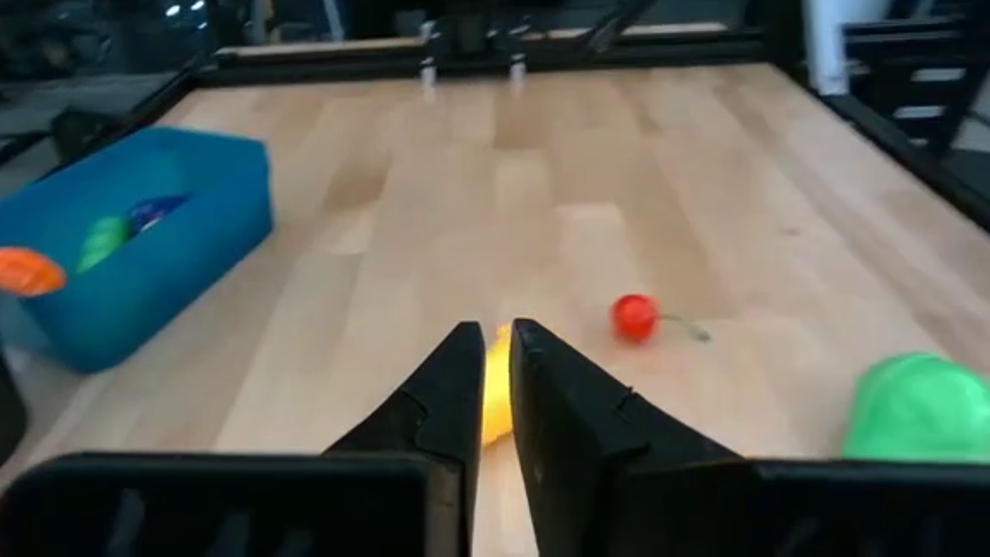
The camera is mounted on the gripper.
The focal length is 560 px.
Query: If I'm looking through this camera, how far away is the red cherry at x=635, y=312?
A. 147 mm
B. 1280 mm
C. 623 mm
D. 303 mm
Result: D.
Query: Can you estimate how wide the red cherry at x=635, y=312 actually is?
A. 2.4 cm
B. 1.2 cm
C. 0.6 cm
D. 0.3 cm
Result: A.
